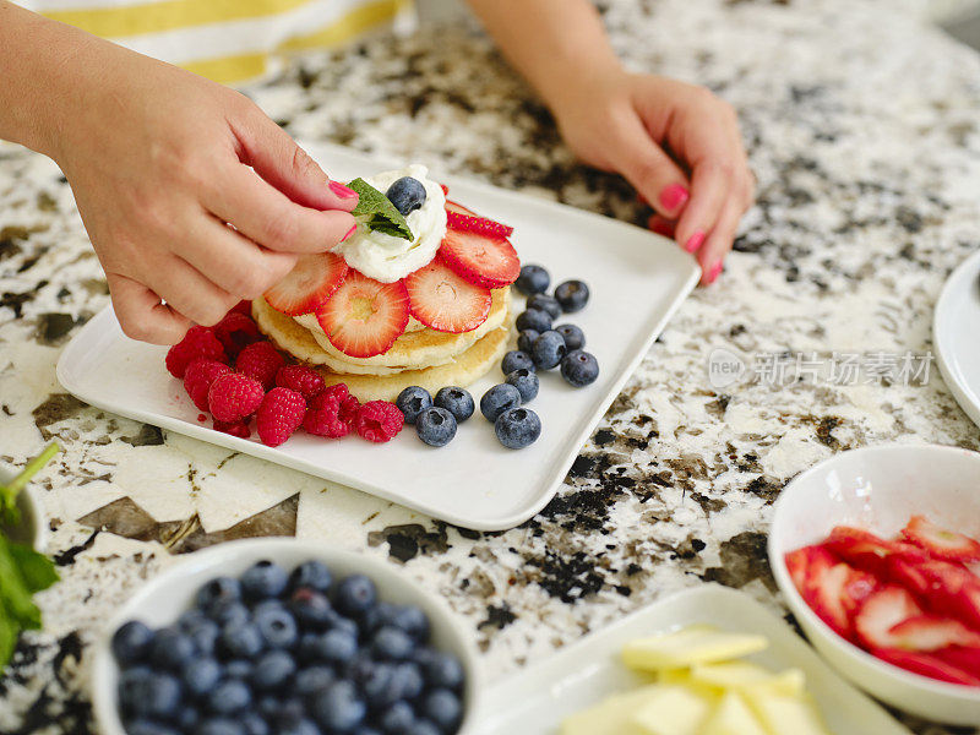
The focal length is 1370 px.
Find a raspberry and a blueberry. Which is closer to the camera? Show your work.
Raspberry: at (194, 350), depth ≈ 48.3 cm
Blueberry: at (148, 693), depth ≈ 36.2 cm
Comparison: 36.2 < 48.3
Closer: blueberry
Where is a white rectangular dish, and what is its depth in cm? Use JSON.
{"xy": [474, 453], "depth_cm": 47.1}
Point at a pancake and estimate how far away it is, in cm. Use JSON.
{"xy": [397, 380], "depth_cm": 49.1}
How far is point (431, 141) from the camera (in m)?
0.647
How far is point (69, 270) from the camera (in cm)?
55.0
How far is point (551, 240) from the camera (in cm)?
57.2
